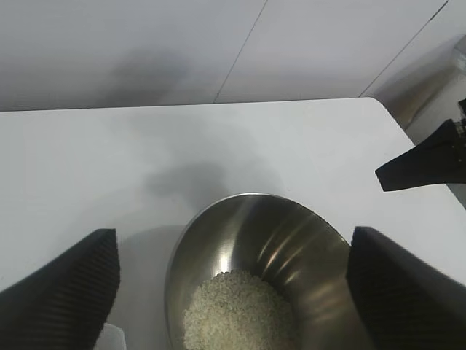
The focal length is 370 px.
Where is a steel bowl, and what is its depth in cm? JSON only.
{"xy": [266, 235], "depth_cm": 42.3}
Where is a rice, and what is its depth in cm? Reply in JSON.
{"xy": [237, 313], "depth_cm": 40.4}
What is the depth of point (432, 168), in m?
0.31
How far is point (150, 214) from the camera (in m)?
0.45
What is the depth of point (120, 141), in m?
0.49
